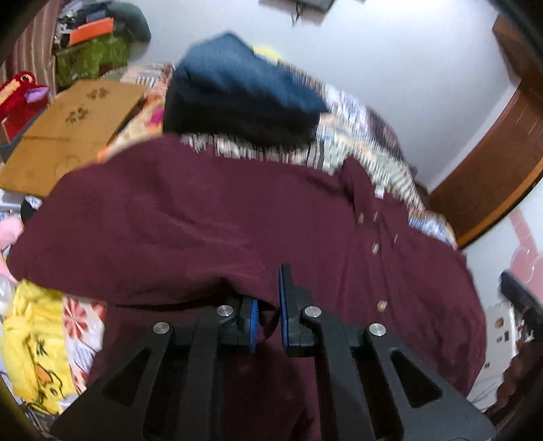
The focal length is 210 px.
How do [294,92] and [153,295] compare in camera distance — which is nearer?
[153,295]

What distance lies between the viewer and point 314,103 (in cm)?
27.3

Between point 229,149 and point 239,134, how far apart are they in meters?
0.03

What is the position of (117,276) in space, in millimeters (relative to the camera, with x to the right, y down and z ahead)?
(-114, 42, 119)

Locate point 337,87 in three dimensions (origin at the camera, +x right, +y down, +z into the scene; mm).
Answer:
(465, -933, 1204)

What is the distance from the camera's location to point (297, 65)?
1102mm

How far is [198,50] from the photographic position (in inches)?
8.65

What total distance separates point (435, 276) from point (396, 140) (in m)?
0.69

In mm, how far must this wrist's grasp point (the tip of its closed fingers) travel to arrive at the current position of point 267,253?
57

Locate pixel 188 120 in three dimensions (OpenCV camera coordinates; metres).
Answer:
(-0.131, -0.157, 0.285)

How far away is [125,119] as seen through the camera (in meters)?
0.41

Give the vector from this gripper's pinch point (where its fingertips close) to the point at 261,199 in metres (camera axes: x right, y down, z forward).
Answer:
(-0.011, -0.057, 0.096)

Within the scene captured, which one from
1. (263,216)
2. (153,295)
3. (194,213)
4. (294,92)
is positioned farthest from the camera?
(294,92)

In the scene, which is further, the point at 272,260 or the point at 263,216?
the point at 263,216

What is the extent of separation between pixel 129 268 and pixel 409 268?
0.36 m

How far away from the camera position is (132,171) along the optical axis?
0.17 metres

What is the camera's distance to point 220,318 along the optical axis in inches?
2.82

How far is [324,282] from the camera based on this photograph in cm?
18.4

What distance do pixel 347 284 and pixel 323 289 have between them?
4.0 centimetres

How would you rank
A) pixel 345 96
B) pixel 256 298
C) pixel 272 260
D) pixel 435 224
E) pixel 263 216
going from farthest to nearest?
pixel 345 96
pixel 435 224
pixel 263 216
pixel 272 260
pixel 256 298

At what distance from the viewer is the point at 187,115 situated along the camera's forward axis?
276mm

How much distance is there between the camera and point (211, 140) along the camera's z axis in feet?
0.97

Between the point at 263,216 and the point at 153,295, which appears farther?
the point at 263,216

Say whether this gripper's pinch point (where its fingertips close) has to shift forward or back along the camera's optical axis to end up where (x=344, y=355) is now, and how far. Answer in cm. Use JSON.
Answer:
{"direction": "back", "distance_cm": 7.9}

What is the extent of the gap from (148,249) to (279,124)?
0.25 meters

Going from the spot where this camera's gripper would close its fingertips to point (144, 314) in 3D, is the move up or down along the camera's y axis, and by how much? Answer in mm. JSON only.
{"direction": "down", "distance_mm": 33}

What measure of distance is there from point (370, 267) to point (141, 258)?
9.67 inches
